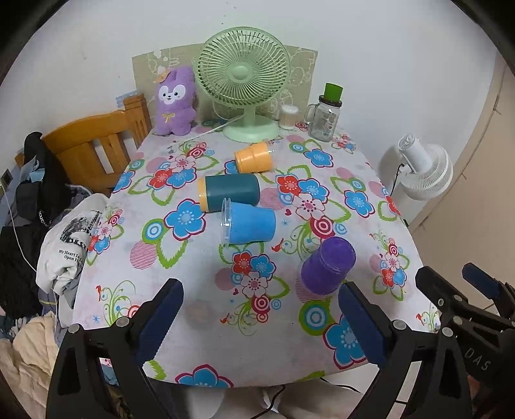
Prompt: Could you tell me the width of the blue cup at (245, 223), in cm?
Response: 5.9 centimetres

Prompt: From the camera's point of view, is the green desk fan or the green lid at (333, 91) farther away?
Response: The green lid

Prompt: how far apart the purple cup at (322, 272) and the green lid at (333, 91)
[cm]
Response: 50.1 centimetres

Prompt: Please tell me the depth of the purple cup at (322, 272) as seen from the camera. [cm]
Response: 24.5 centimetres

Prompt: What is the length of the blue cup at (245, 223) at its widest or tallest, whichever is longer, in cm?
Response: 8.3 centimetres

